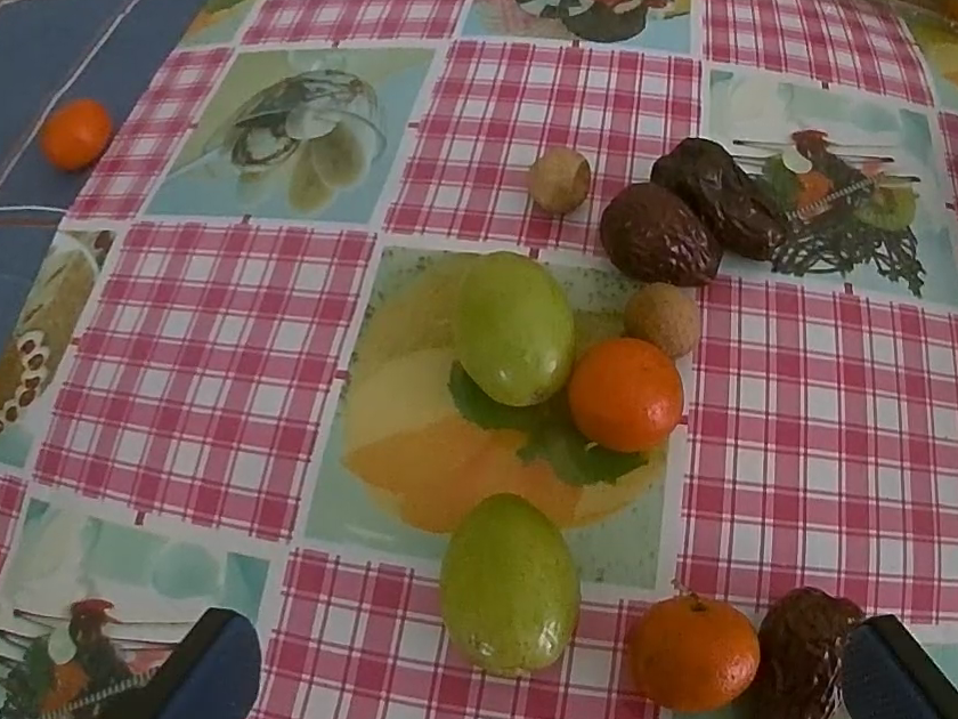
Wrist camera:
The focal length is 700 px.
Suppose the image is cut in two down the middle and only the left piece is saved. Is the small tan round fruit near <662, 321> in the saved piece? No.
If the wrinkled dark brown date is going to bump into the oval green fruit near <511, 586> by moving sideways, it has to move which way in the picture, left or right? Left.
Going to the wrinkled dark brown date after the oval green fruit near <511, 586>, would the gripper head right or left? Right.
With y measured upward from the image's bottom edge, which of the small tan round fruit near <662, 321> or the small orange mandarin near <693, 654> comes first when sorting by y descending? The small tan round fruit.
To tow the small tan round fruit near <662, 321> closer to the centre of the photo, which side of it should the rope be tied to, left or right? Left.
